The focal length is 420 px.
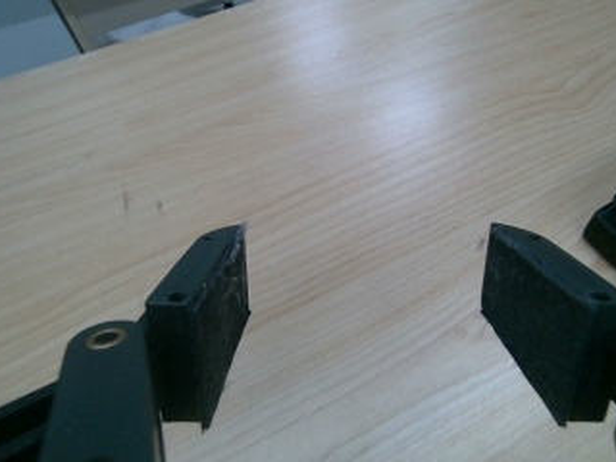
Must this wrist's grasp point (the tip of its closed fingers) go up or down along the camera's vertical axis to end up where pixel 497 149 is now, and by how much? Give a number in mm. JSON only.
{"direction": "up", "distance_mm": 60}

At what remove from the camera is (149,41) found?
1.514 feet

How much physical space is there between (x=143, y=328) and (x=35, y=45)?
4.712 feet

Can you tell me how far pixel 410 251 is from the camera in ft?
0.721

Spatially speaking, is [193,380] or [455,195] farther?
[455,195]

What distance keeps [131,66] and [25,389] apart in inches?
13.11

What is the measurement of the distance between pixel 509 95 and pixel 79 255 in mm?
309

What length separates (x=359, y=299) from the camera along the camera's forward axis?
205mm

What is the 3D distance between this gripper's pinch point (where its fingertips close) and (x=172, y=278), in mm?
51

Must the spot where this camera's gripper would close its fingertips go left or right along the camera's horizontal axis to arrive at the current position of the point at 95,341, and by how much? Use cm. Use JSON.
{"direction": "left", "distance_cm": 4.8}

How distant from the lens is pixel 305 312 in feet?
0.672

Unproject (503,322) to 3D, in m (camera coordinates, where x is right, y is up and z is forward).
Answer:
(0.044, -0.021, 0.092)

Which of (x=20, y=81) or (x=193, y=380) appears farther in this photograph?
(x=20, y=81)

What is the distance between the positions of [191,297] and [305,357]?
0.127 meters

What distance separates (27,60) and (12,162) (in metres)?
1.107

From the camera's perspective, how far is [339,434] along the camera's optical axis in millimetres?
165

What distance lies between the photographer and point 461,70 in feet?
1.088

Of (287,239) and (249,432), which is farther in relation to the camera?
(287,239)

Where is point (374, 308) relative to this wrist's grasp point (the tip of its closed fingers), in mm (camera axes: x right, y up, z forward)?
(18, -30, 87)

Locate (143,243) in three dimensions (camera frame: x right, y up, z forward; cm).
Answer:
(-9.8, -0.8, 25.3)

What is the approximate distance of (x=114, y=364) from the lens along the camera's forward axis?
0.062 m

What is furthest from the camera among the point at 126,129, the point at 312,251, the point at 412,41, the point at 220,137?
the point at 412,41

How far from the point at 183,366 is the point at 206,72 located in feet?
1.210

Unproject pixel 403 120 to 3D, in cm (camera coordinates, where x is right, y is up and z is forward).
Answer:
(6.8, 7.9, 29.7)

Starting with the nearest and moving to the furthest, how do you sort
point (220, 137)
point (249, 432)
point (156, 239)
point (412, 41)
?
point (249, 432), point (156, 239), point (220, 137), point (412, 41)

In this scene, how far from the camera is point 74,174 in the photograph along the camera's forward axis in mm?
312

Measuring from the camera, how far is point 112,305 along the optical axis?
0.226 metres
